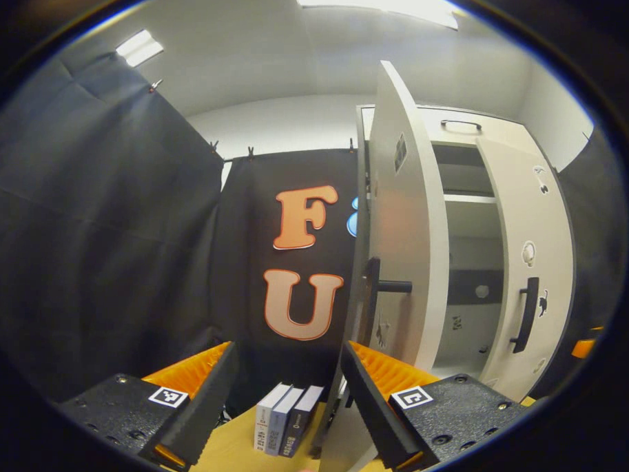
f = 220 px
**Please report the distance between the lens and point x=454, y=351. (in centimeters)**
Point x=454, y=351 sits about 46.9 centimeters away.

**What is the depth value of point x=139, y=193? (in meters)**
That's 0.506 meters.

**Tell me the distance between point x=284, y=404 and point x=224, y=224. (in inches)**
34.6 inches

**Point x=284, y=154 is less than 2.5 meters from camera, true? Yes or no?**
yes

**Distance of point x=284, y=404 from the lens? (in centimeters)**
Depth: 34.6 centimeters.

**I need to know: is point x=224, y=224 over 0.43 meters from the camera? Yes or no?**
yes

